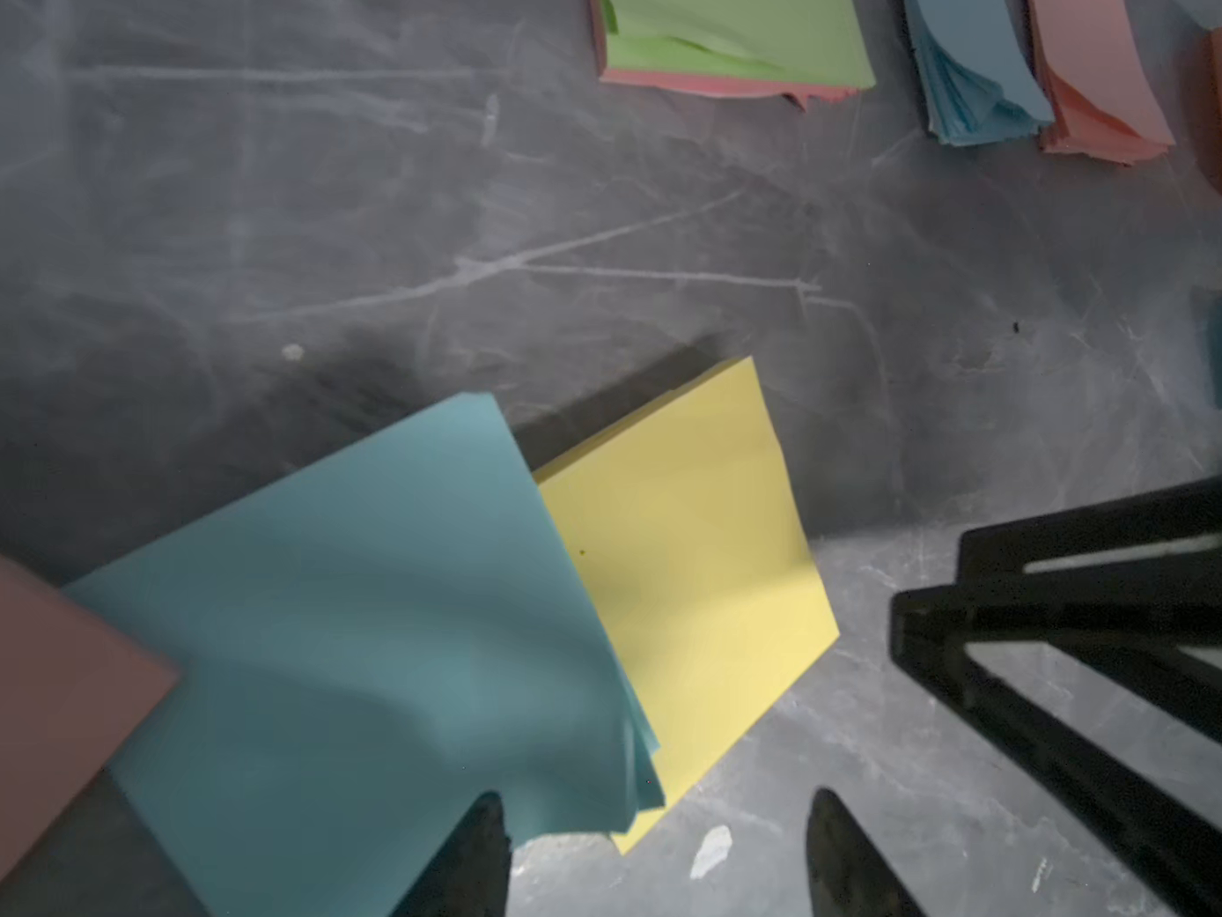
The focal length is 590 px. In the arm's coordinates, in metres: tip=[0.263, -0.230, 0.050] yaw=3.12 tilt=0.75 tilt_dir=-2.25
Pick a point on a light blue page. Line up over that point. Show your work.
Light blue page: at (370, 611)
Spot straight below the gripper: (625, 786)
Gap right in the image ~ -0.043 m
Gap up in the image ~ 0.032 m
Image right, in the arm's axes = (cos(yaw), sin(yaw)) = (cos(3.12), sin(3.12)) = (-1.000, 0.022)
Image up, in the arm's axes = (-sin(yaw), cos(yaw)) = (-0.022, -1.000)
Move = gap right * image right + gap up * image up = -0.043 * (-1.000, 0.022) + 0.032 * (-0.022, -1.000) = (0.042, -0.033) m
Target = tip + move = (0.263, -0.230) + (0.042, -0.033) = (0.305, -0.263) m
Distance to move = sqrt(0.042**2 + (-0.033)**2) = 0.053 m
Lined up before moving (within 0.02 m)? 0.053 >= 0.02, so no
